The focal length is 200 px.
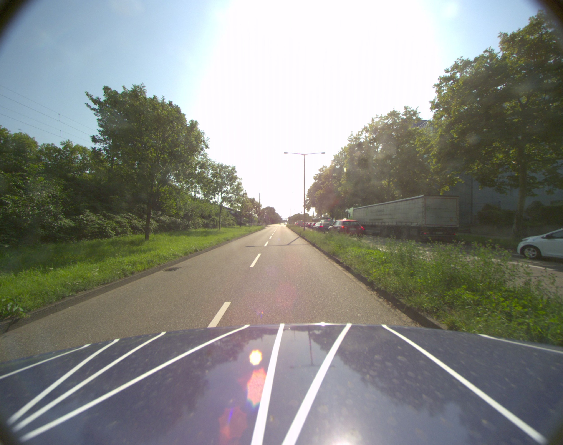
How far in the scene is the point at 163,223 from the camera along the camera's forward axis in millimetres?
19760

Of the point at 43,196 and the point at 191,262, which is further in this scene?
the point at 43,196

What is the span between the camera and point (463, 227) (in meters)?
26.7

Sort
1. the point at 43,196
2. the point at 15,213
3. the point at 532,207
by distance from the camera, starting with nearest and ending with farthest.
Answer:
the point at 15,213 → the point at 43,196 → the point at 532,207

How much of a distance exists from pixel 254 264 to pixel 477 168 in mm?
19805

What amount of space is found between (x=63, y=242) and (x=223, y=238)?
8.79 m

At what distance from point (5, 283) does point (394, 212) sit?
21.2 meters

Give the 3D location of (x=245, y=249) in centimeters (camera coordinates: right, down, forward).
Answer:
(-226, 154, 1214)

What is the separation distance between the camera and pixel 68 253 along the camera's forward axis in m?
7.93

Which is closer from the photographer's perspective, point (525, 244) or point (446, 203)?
point (525, 244)

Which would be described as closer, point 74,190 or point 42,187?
point 42,187

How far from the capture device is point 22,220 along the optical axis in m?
8.69

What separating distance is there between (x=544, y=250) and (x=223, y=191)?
2877cm

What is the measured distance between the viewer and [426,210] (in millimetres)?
14082

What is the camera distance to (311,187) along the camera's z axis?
197 feet

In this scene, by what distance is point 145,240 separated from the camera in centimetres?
1228

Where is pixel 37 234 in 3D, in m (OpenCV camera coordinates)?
(-10.57, 0.42, 8.51)

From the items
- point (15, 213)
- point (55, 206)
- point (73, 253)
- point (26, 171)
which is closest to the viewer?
point (73, 253)

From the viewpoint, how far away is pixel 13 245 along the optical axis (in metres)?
7.72

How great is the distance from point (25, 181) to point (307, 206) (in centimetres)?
6930

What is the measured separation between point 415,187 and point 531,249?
1497 cm

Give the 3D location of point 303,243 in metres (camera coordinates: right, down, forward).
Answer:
(1.53, 1.38, 14.71)

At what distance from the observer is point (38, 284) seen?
14.7 feet
